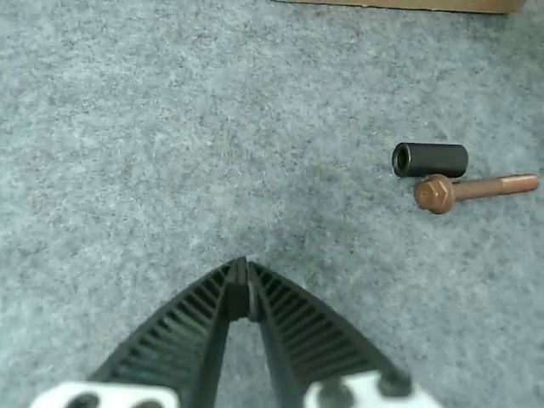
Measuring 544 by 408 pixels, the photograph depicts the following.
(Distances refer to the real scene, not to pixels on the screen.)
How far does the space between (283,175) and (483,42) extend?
184 millimetres

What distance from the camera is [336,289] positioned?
177mm

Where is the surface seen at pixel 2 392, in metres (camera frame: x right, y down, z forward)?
(-0.099, 0.070, 0.140)

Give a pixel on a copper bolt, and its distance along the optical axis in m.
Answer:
(473, 188), 0.199 m

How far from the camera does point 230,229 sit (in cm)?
18.1

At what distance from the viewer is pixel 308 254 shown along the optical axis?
182mm

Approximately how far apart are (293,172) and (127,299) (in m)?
0.099

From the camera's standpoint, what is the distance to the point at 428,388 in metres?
0.166

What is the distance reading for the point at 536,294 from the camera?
193mm

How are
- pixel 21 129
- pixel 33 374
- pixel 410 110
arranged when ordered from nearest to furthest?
pixel 33 374
pixel 21 129
pixel 410 110

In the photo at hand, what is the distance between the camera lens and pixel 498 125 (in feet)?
0.773

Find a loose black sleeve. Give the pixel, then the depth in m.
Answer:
[429, 161], 0.196 m

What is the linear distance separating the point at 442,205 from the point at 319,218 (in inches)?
2.37

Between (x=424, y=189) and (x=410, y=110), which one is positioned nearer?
(x=424, y=189)

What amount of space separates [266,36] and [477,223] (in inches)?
6.36

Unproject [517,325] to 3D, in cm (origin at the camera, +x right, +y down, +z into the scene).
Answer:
(11.9, 5.9, 18.5)

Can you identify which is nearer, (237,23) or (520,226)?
(520,226)

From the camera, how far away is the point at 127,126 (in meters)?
0.194

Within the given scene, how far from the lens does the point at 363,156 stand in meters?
0.210
